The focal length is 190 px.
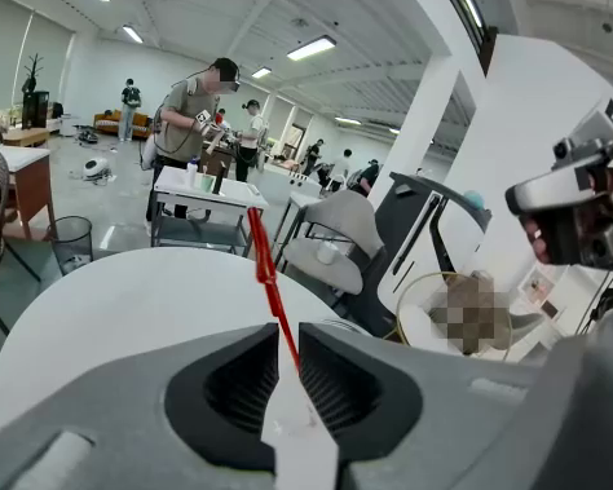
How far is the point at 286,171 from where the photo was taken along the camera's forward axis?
3961 mm

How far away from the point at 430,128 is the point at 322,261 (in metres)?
1.666

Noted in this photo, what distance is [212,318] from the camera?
0.280 meters

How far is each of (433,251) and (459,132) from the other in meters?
3.639

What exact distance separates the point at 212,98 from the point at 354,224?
145.0cm

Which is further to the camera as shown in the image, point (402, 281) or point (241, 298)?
point (402, 281)

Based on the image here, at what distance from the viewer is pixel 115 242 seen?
1.257m

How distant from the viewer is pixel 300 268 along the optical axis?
2.974 feet

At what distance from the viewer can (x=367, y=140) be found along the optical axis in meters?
4.268

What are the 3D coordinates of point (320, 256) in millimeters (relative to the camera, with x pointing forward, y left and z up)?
(973, -68, -59)

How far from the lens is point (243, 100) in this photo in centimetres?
435.4

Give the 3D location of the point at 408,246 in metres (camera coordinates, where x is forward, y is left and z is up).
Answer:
(1.144, -0.632, -0.016)

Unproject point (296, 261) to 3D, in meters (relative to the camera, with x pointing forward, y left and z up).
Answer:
(0.917, 0.046, -0.080)

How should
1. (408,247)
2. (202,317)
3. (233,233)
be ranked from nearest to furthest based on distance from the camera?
(202,317)
(408,247)
(233,233)

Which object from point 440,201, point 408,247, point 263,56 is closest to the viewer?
point 440,201

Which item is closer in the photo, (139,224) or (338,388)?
(338,388)

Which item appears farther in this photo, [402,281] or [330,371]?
[402,281]

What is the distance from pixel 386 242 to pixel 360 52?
2.870m

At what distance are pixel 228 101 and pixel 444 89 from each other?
5.268 m

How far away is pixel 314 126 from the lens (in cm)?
421.8

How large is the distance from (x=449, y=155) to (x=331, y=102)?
10.452 ft

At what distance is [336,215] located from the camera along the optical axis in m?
1.182

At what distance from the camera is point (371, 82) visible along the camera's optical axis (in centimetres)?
278.6
